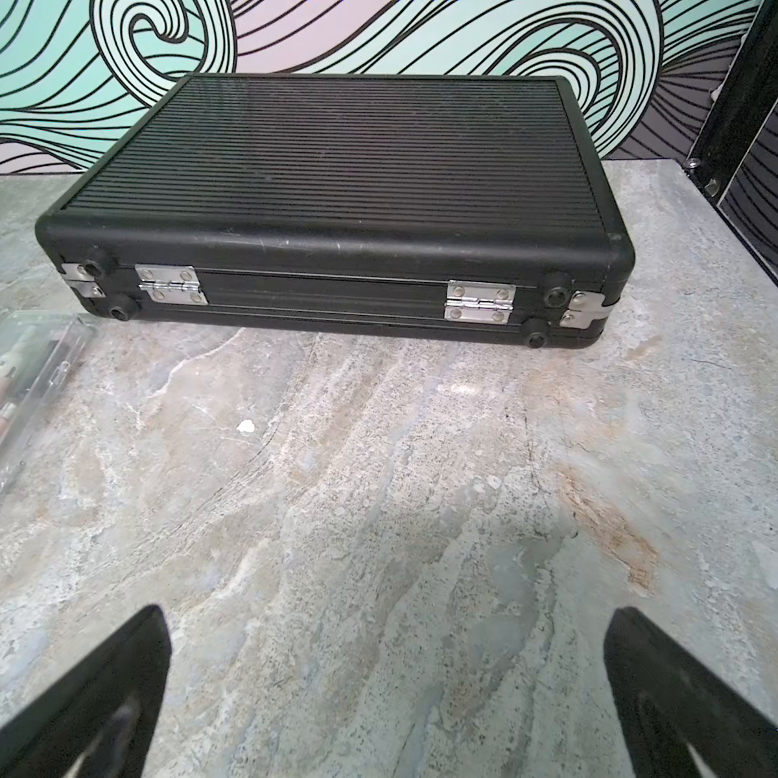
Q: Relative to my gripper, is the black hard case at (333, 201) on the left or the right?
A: Left.
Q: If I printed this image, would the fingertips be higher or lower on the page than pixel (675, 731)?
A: Higher.
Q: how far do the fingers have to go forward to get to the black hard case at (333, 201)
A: 7.4 inches.
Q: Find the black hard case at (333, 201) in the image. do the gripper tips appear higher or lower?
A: Lower.
